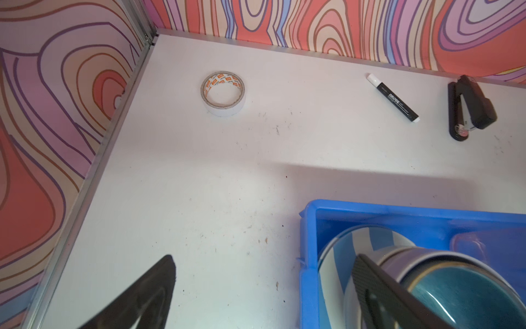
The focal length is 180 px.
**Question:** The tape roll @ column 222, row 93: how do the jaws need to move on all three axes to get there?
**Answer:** It needs 0.087 m to the left, 0.030 m up and 0.363 m forward.

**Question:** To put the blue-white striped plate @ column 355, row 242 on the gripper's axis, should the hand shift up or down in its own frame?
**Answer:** In the end effector's frame, the vertical direction toward the blue-white striped plate @ column 355, row 242 is down.

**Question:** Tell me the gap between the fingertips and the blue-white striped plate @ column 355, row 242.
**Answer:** The fingertips are 0.229 m from the blue-white striped plate @ column 355, row 242.

